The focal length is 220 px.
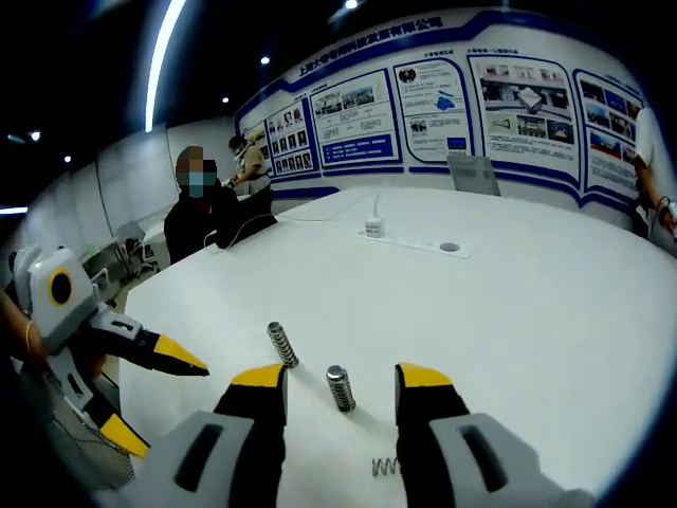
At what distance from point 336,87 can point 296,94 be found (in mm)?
750

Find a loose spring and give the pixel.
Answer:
(386, 464)

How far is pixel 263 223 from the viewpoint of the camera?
0.726 metres

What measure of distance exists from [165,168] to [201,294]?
4.435 meters

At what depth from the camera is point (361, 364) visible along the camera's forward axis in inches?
8.17

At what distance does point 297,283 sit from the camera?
36.9 centimetres

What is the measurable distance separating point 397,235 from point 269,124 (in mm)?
3623

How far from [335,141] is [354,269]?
2554mm

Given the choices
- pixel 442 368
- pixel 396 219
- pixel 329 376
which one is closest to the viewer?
pixel 329 376

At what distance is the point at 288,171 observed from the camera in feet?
10.838

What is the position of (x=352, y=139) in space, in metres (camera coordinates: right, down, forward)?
(0.119, -1.415, 2.296)

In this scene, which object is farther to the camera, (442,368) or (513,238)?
(513,238)

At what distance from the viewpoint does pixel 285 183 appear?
3.485 meters

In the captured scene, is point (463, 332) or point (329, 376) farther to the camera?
point (463, 332)

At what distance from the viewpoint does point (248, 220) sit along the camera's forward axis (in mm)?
668

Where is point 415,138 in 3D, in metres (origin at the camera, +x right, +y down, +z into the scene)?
(0.707, -1.201, 1.843)

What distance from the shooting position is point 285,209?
12.723 feet

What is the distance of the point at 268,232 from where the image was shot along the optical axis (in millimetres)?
680
